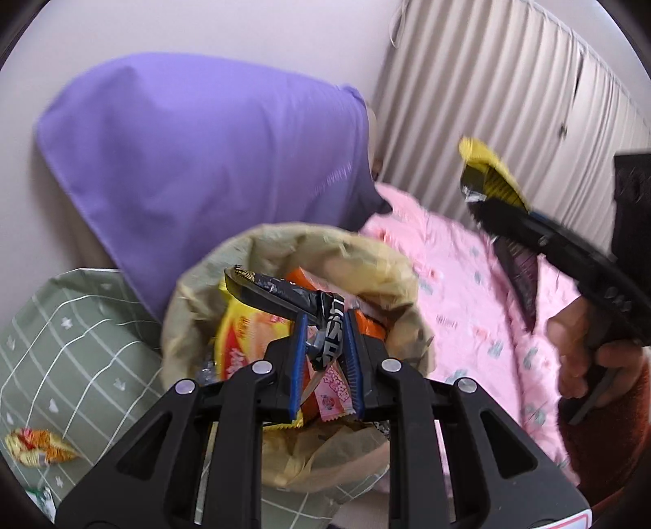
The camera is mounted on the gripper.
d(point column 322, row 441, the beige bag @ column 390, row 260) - 167 millimetres
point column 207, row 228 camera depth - 265 millimetres
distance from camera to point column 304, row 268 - 255 millimetres
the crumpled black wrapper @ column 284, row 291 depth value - 129 millimetres
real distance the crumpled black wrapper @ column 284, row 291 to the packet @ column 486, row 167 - 124 millimetres
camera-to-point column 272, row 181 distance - 344 millimetres
